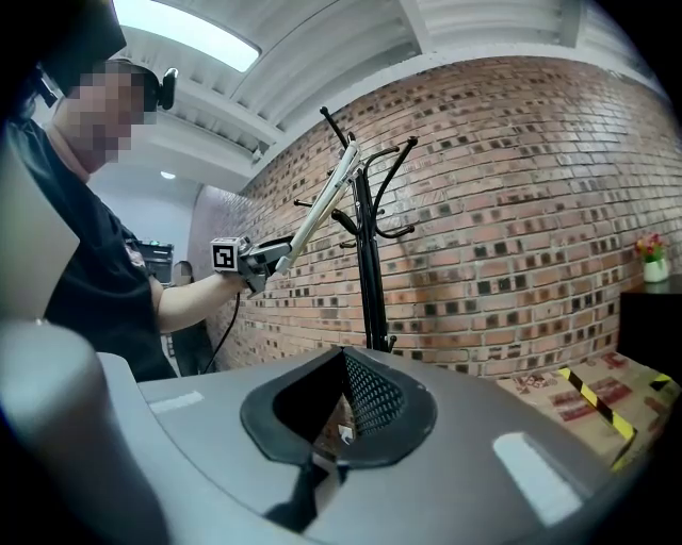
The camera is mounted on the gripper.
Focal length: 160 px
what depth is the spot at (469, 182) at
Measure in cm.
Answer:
47.3 centimetres
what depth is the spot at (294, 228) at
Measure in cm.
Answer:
97.1 centimetres
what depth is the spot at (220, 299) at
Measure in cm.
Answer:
33.5 centimetres
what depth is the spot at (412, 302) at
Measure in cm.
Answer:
58.5 centimetres
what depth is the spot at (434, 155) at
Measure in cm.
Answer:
53.9 centimetres
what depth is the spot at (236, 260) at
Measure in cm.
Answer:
32.3 centimetres
